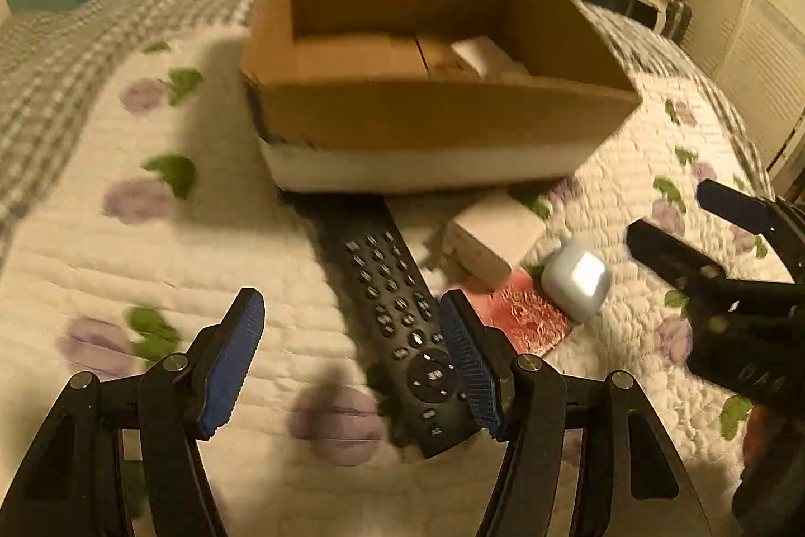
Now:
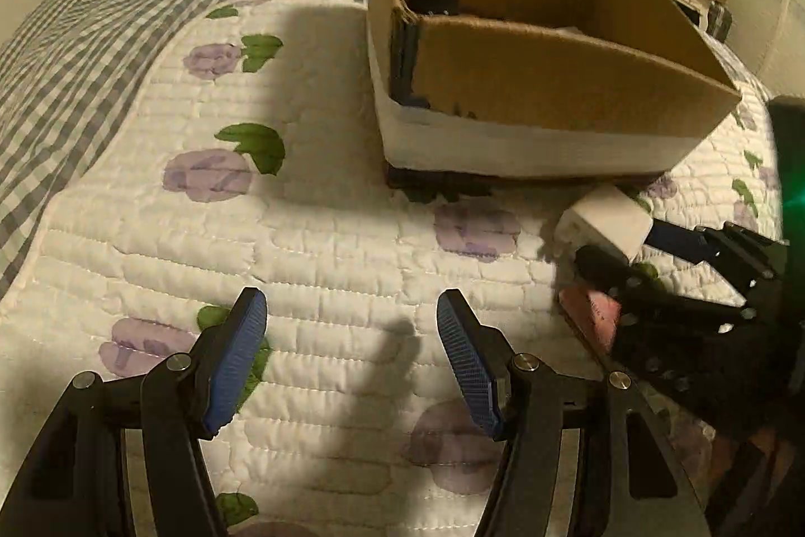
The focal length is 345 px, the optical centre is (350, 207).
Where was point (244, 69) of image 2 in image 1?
[171, 103]
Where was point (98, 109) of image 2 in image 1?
[50, 144]
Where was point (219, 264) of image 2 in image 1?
[145, 275]
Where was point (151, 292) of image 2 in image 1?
[97, 298]
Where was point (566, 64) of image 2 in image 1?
[406, 97]
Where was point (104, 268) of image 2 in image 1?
[60, 280]
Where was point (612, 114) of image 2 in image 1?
[474, 132]
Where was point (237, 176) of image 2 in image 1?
[157, 201]
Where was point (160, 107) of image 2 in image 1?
[101, 142]
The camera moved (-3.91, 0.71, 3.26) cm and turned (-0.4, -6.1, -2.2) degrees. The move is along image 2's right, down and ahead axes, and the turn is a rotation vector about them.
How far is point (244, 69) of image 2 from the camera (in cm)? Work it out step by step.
Match in image 1: (171, 103)
Lens distortion: too large to triangulate
Depth by eye: about 21.1 cm
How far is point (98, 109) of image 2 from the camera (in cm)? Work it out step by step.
Match in image 1: (50, 144)
Lens distortion: too large to triangulate
Depth by eye: about 17.7 cm
